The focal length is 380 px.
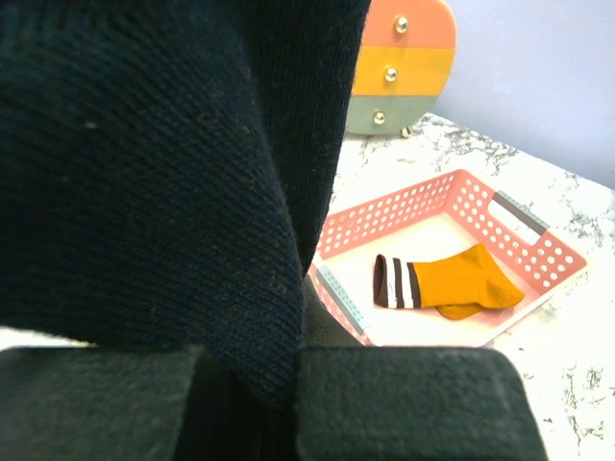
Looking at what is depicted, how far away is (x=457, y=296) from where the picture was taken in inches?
17.82

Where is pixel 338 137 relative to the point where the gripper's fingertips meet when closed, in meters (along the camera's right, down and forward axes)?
(0.013, -0.042, -0.060)

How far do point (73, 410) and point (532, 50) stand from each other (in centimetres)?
85.9

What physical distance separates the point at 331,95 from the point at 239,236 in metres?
0.037

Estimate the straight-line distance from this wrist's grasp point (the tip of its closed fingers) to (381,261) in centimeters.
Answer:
35.6

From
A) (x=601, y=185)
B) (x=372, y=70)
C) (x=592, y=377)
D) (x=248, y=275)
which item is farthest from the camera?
(x=601, y=185)

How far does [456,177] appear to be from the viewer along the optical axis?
0.544 metres

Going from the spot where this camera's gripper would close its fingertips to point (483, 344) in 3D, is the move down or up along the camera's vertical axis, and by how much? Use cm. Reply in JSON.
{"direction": "down", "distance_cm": 8.2}

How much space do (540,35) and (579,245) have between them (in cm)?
38.6

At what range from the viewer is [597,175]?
0.729 metres

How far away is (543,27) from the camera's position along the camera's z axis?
659 mm

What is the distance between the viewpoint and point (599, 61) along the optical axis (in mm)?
640

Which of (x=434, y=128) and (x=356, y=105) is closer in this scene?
(x=356, y=105)

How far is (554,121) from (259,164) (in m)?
0.845

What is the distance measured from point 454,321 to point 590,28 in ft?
1.856

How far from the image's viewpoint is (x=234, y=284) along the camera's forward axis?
67 millimetres

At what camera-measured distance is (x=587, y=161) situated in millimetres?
727

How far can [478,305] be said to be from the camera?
454 millimetres

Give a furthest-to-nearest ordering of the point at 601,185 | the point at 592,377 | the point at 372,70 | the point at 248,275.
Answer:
the point at 601,185 → the point at 372,70 → the point at 592,377 → the point at 248,275

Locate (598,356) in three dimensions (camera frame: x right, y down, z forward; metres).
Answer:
(0.340, 0.144, 0.440)

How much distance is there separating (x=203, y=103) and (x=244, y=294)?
0.034 metres

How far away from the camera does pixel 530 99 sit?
72.8 centimetres

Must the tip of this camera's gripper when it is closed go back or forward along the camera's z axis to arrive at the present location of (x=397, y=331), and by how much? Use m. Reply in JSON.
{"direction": "forward", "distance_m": 0.285}

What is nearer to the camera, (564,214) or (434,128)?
(564,214)

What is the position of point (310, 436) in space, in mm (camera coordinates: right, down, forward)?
(0, 16, 29)

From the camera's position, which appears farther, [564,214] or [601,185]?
[601,185]

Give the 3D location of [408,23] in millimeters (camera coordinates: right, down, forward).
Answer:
(149, -322, 567)
